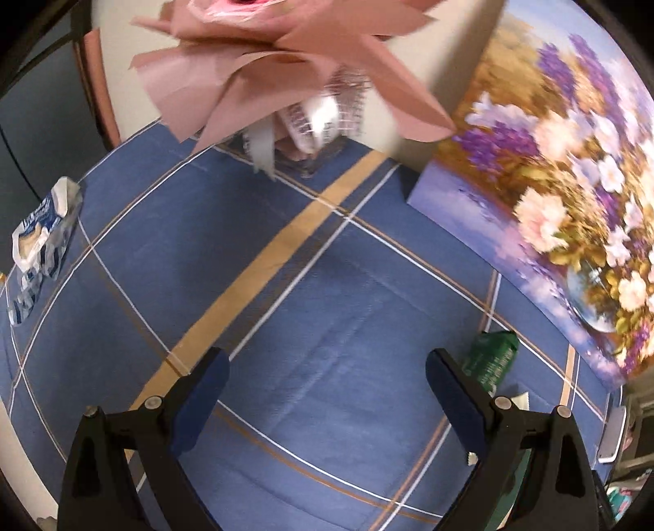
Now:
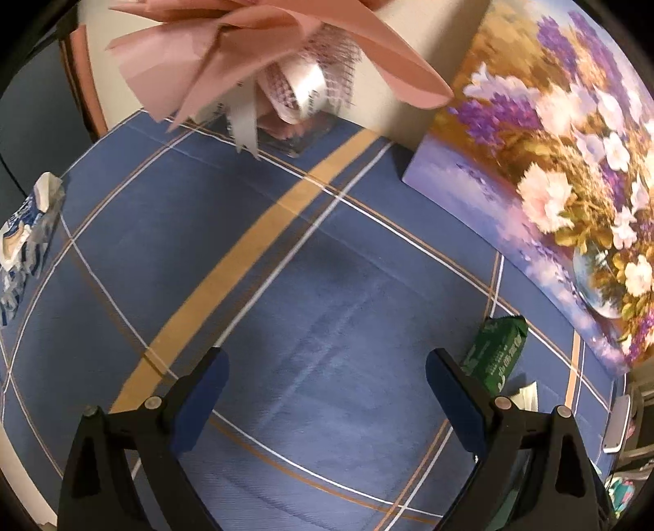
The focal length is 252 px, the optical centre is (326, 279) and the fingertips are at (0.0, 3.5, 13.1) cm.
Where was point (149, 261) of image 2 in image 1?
[168, 271]
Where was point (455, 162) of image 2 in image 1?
[457, 187]
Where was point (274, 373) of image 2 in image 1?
[286, 378]
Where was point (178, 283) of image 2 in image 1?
[198, 294]
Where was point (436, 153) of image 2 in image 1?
[439, 178]
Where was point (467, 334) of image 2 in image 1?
[462, 346]
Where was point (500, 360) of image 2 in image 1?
[491, 371]
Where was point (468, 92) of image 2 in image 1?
[470, 121]
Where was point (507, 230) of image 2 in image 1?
[504, 250]
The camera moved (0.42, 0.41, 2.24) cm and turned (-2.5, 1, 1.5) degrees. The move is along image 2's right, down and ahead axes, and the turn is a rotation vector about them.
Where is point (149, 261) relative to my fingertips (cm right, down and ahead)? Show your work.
In image 1: (168, 271)
Lens distortion: too large to triangulate
Estimated depth ≈ 18.6 cm
Right of the camera ≈ -16.0 cm
Down from the camera ≈ -1.6 cm
From the fingertips = (right, down, depth) - fingertips = (-16.0, -1.6, 18.6) - (0.0, 3.5, 13.1) = (-16.0, -5.1, 5.5) cm
If I closed now, would that point be between the fingertips? no
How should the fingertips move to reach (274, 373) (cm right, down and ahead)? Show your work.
In image 1: (286, 378)
Lens distortion: small
Corrected for the turn = (286, 378) rotated by (2.5, -1, -1.5) degrees = (285, 367)
Shift in x = 285 - 274 = 11 px
Pixels from centre = 285 - 326 = -41 px
Depth = (focal length · move right - pixels from centre · move ahead) / shift = (252 · 0.42 - (-41) · 2.24) / 11 = (105.84 - (-91.84)) / 11 = 197.68 / 11 = 18.0 cm
Right of the camera ≈ -4.0 cm
Down from the camera ≈ 7.1 cm
From the fingertips = (right, down, depth) - fingertips = (-4.0, 7.1, 18.0) - (0.0, 3.5, 13.1) = (-4.0, 3.6, 4.9) cm
If I closed now, would that point be between the fingertips? no
